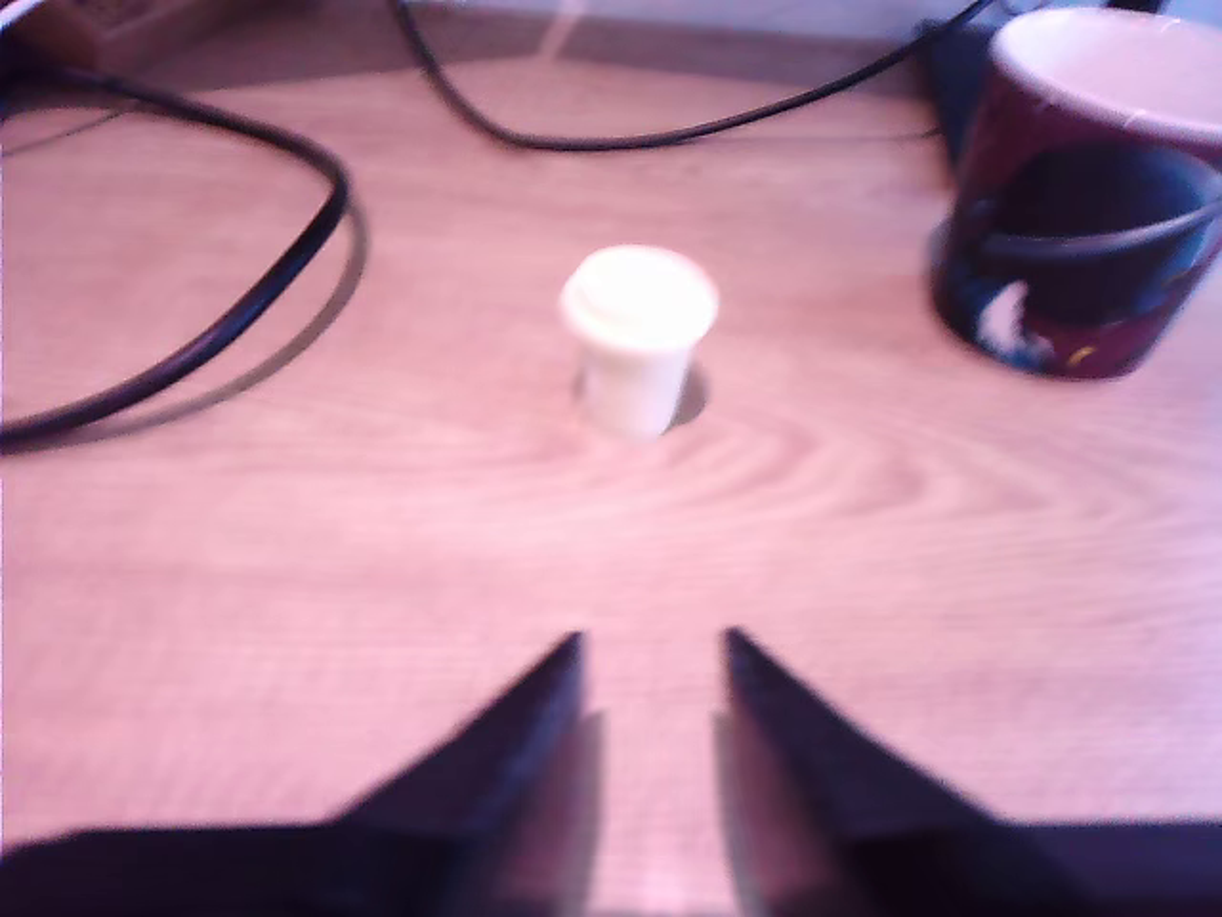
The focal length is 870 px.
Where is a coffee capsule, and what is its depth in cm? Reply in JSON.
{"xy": [638, 339], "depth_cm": 20.3}
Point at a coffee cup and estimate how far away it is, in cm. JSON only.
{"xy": [1083, 190], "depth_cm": 22.2}
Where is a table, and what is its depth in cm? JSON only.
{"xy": [915, 574], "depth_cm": 20.5}
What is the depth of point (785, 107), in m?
0.389
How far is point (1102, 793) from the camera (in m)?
0.168
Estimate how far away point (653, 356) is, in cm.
20.5
